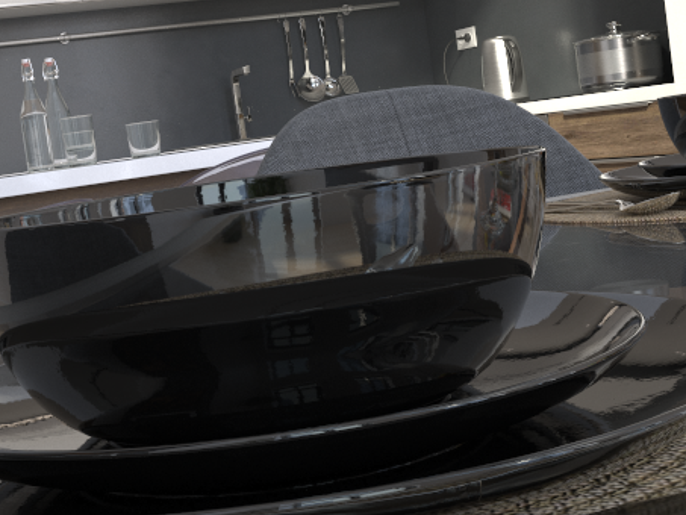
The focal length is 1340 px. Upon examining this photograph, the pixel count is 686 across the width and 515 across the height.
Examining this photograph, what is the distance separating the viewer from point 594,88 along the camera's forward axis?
178 inches

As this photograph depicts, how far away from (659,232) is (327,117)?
2.11ft

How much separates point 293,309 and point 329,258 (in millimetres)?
14

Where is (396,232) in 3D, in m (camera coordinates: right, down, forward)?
(0.01, -0.01, 0.30)

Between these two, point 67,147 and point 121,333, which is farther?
point 67,147

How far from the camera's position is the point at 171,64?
5.43 meters

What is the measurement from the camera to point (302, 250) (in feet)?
0.95

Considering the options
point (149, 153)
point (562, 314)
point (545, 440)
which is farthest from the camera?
point (149, 153)

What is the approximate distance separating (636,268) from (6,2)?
4.45m

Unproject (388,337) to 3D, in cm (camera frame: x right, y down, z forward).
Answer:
(1, 2, 30)

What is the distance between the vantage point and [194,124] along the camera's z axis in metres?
5.48

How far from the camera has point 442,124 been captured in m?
1.46

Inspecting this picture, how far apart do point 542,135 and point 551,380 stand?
121cm

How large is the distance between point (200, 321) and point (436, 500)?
7 centimetres

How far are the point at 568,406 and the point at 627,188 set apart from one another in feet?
2.07

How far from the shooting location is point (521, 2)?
5.30 meters

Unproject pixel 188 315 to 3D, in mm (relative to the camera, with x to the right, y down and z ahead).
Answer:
(-34, 13, 293)

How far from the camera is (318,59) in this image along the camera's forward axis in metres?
5.73

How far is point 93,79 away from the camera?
528 centimetres

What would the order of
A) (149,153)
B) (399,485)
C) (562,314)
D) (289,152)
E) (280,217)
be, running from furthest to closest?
(149,153)
(289,152)
(562,314)
(280,217)
(399,485)

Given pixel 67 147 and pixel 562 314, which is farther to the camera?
pixel 67 147

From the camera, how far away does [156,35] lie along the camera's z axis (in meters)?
5.39
